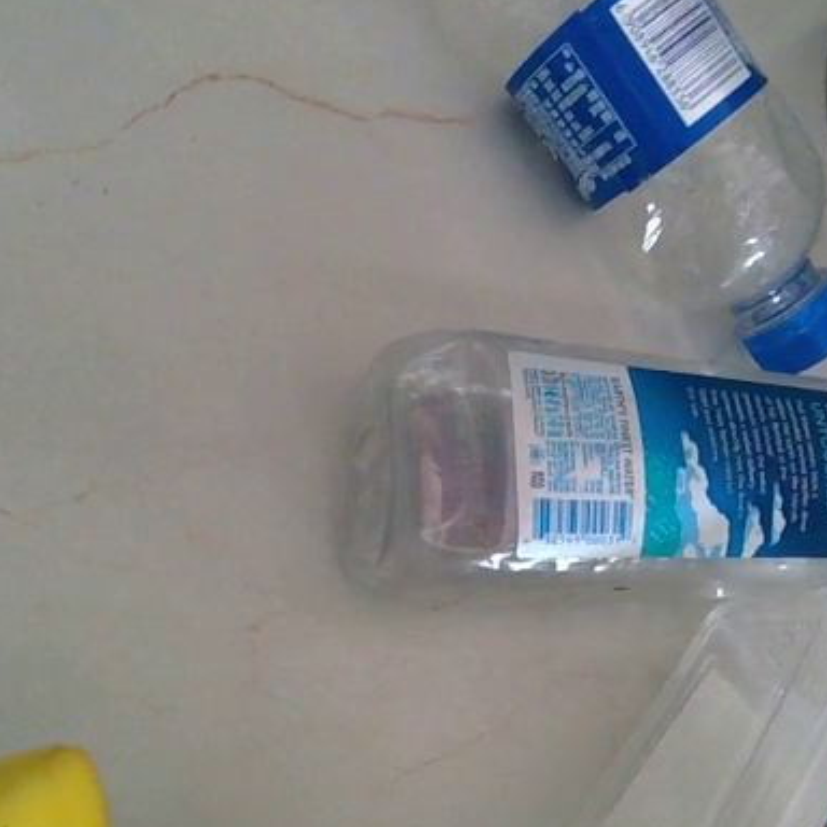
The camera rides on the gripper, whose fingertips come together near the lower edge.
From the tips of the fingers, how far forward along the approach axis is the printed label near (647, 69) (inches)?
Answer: 6.1 in
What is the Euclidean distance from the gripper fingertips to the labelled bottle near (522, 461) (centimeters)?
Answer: 7.5 cm
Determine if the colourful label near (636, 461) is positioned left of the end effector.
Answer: no
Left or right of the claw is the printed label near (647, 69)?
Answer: right
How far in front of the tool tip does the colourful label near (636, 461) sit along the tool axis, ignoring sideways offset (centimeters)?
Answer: 8.5 cm
